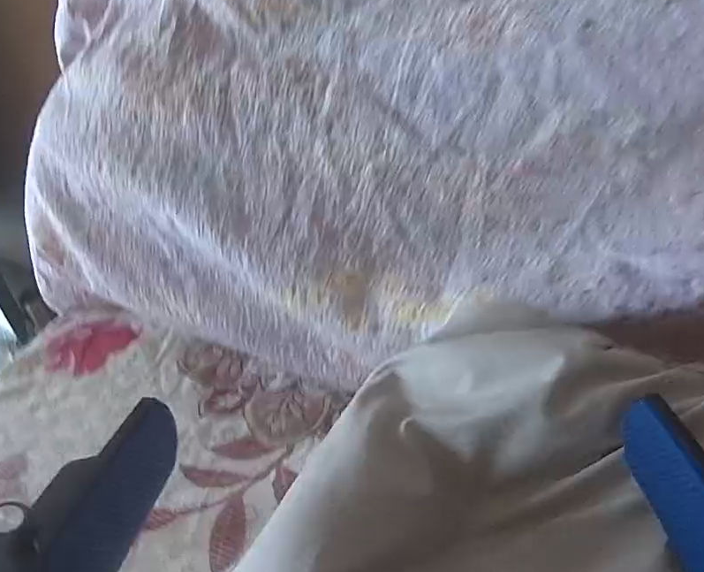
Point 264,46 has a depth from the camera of 22.6 cm.
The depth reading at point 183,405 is 25.4 cm.
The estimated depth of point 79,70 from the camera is 29.1 cm.
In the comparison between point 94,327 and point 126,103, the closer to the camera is point 126,103.
